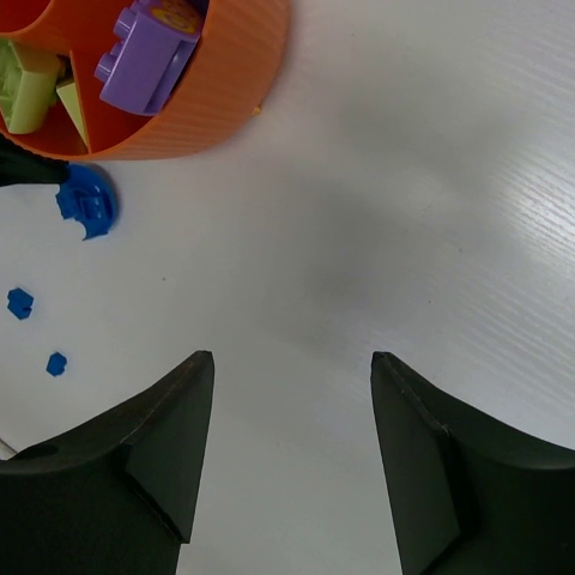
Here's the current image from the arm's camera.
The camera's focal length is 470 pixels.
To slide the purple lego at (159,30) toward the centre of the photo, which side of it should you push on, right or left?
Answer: left
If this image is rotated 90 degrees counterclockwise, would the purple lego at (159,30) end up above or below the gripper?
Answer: below
